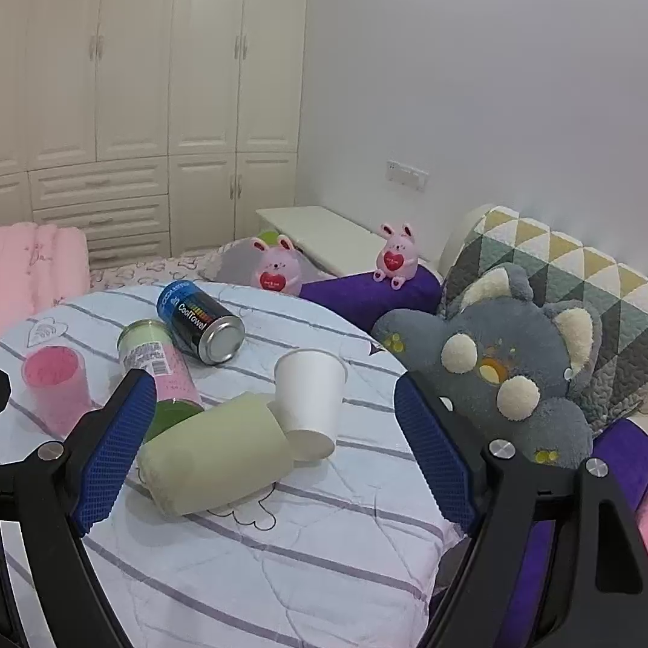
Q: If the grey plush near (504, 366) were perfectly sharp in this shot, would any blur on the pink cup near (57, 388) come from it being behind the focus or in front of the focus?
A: in front of the focus
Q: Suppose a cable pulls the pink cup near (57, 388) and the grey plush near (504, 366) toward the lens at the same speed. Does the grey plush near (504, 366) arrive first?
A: no
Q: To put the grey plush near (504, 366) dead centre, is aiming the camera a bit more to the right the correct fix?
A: yes
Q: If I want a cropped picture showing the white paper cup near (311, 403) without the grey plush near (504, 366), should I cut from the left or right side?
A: right
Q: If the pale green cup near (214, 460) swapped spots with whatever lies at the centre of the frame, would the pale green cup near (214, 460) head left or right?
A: right
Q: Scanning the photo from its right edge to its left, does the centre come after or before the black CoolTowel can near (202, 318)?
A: before
